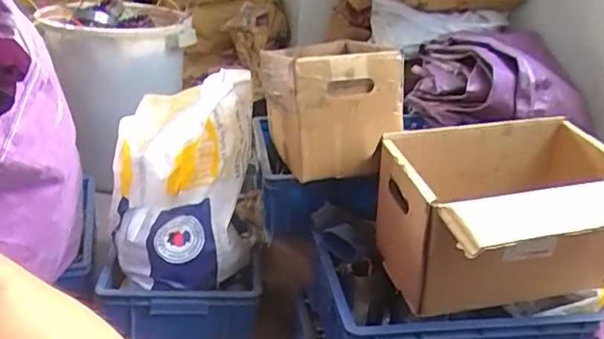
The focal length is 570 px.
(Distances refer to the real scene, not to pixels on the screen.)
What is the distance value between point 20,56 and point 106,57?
1.963 ft

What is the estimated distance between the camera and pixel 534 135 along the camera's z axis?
0.888 meters

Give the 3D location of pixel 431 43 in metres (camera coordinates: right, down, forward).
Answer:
(0.307, -0.300, 1.348)

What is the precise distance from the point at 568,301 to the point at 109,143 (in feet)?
3.555

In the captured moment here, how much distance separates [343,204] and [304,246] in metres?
0.126

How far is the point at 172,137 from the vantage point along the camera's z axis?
96.1 centimetres

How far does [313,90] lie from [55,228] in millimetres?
432

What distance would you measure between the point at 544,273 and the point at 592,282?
73mm

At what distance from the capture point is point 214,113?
1030mm

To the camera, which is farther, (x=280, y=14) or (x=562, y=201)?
(x=280, y=14)

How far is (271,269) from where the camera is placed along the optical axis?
1.136m

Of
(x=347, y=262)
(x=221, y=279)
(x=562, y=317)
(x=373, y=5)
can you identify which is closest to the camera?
(x=562, y=317)

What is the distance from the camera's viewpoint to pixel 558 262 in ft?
2.629

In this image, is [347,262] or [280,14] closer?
[347,262]

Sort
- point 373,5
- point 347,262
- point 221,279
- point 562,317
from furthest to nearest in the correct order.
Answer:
point 373,5 → point 221,279 → point 347,262 → point 562,317

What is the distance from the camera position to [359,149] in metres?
0.908

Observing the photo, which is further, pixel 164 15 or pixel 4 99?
pixel 164 15

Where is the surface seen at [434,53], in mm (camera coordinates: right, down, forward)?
(309, -271, 1321)

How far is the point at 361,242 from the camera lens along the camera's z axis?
0.961 meters

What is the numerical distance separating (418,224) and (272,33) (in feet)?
5.190

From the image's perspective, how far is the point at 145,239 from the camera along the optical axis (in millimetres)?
1023

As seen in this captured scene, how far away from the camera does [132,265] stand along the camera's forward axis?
1.032m

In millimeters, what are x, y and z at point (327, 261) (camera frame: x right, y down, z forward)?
(41, 146, 904)
